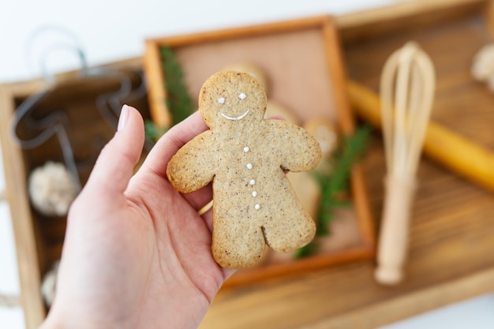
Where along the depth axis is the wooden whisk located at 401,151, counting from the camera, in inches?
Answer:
around 26.1 in
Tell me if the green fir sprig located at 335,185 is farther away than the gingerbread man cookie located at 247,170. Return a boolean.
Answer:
true
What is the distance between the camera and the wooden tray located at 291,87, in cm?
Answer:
around 67.2 cm
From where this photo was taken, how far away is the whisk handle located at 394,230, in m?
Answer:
around 0.650 m
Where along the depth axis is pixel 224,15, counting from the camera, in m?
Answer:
around 0.750 m
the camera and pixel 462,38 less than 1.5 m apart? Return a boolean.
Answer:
true
